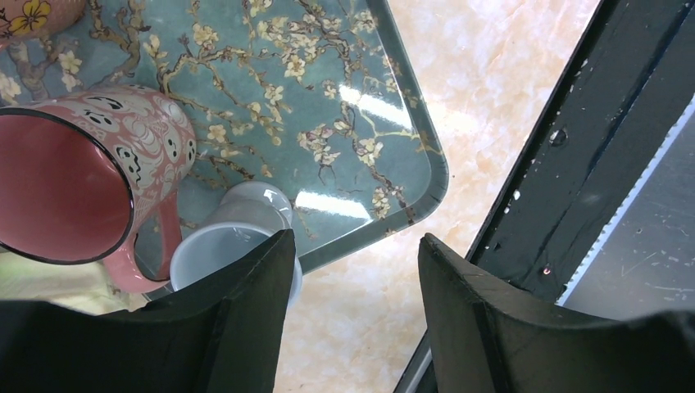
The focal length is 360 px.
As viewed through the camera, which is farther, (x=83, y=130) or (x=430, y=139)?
(x=430, y=139)

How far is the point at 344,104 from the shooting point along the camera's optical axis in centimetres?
29.6

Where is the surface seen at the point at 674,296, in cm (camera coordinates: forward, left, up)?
(41.7, -38.2, -11.9)

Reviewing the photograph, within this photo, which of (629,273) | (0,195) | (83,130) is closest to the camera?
(83,130)

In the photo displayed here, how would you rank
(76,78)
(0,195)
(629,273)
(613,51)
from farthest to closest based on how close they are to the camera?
(629,273) → (613,51) → (76,78) → (0,195)

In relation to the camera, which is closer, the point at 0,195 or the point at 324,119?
the point at 0,195

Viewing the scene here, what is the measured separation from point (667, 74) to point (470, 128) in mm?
181

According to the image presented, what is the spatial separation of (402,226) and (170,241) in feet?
0.635

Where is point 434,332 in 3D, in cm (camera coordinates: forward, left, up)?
(11.7, -2.7, -4.5)

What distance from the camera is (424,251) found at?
132 mm

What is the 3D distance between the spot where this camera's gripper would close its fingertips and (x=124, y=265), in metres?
0.149

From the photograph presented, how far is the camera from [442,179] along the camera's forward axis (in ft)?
1.050

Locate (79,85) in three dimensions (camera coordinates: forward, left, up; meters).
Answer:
(0.267, 0.209, 0.085)

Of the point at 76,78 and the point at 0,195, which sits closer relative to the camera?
the point at 0,195

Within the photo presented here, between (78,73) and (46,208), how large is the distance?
4.59 inches

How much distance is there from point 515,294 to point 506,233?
0.307 meters

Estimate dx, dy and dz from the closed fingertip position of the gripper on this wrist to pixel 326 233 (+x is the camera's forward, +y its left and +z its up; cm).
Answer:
(19.3, 2.6, -1.7)

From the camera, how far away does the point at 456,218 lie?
1.171 feet

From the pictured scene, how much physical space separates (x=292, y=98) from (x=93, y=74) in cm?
15.0

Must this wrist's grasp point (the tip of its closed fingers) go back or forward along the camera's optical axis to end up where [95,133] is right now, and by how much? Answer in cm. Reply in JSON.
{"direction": "forward", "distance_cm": 2.5}

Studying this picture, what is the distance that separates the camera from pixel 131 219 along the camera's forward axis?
0.617ft

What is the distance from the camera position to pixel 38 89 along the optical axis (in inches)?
10.50

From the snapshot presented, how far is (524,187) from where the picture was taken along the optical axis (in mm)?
349

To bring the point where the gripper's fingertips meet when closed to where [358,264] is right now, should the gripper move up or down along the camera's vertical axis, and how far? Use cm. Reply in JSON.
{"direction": "down", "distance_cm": 5.0}

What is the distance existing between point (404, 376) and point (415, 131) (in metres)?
0.306

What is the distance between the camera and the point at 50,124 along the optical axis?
20.9 cm

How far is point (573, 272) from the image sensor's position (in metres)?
0.390
